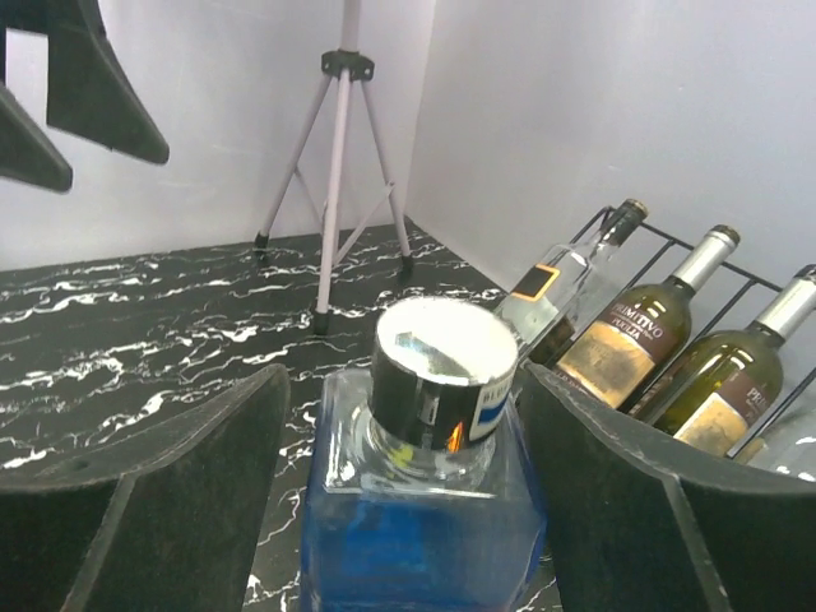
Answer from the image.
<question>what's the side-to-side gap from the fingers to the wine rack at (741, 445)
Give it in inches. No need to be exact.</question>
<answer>Something like 10 inches right.</answer>
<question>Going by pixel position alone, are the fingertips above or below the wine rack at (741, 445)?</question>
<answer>The fingertips appear above the wine rack at (741, 445) in the camera image.</answer>
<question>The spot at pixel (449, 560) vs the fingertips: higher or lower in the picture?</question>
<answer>In the picture, the spot at pixel (449, 560) appears lower than the fingertips.</answer>
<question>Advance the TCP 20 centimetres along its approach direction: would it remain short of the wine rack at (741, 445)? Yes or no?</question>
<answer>No.</answer>
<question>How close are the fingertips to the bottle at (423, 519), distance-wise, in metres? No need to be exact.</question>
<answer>I'd put it at 0.05 metres.</answer>
